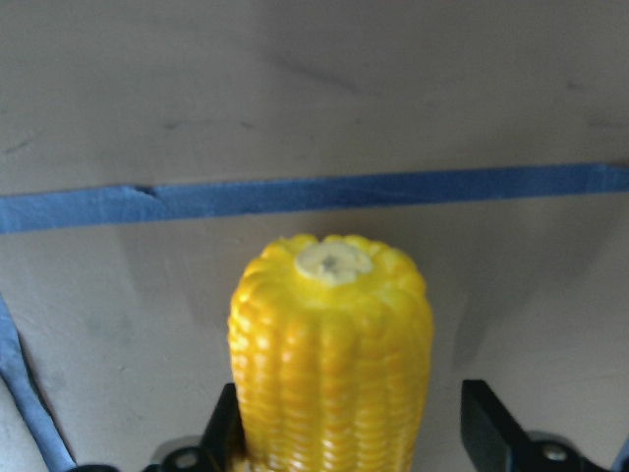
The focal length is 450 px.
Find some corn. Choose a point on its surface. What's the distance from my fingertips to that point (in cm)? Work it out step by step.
Where the fingertips would meet: pixel (352, 400), depth ≈ 16.0 cm
Corn: pixel (330, 334), depth ≈ 9.4 cm
Forward = object depth - fingertip depth = 9.4 - 16.0 = -6.6 cm
Right of the fingertips ≈ -0.9 cm
Down from the fingertips ≈ -3.8 cm
Straight-line distance = √(forward² + right² + down²) = √((-6.6)² + (-0.9)² + (-3.8)²) = 7.7 cm
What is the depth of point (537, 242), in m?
0.139
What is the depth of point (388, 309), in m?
0.099
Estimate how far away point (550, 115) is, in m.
0.118
